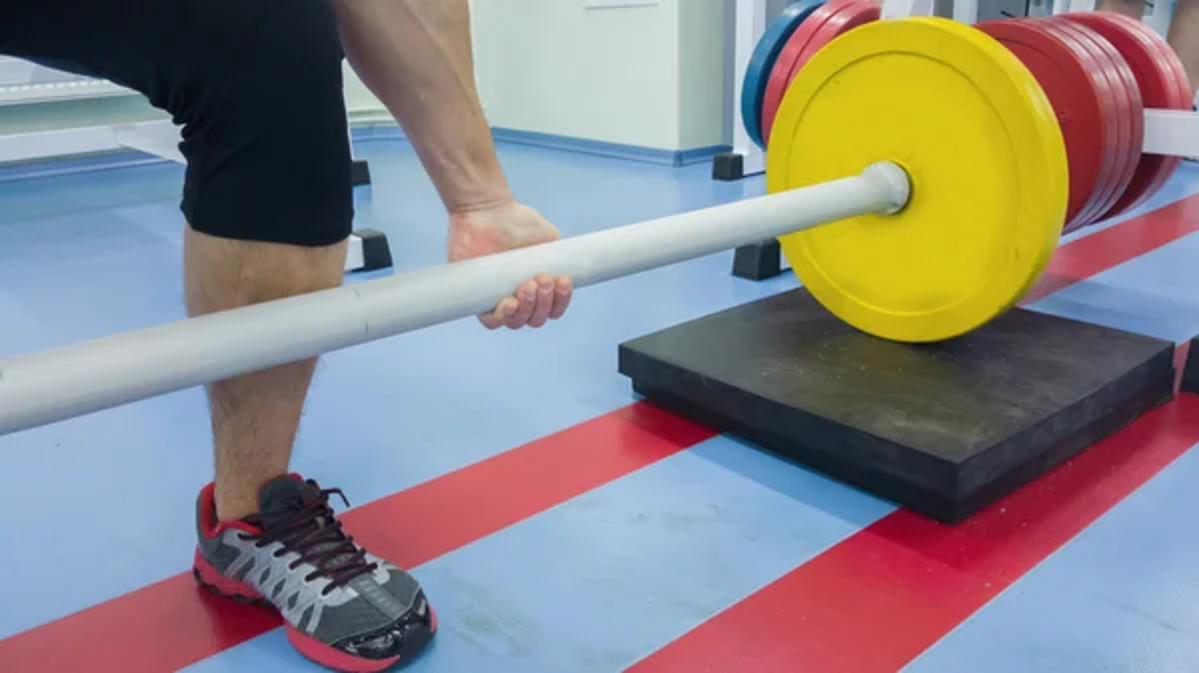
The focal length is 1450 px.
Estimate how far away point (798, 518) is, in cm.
197.6
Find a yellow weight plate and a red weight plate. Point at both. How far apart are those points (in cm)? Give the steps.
Yellow weight plate: at (948, 166), depth ≈ 214.1 cm
Red weight plate: at (1070, 106), depth ≈ 235.2 cm
Gap in the image plane ≈ 27.7 cm
Depth gap = 235.2 - 214.1 = 21.1 cm
Total distance = √(gap in the image plane² + depth gap²) = √(27.7² + 21.1²) = 34.8 cm
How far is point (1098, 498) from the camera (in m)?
1.998
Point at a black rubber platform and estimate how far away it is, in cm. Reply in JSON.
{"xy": [904, 394], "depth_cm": 210.6}
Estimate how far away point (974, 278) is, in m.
2.137
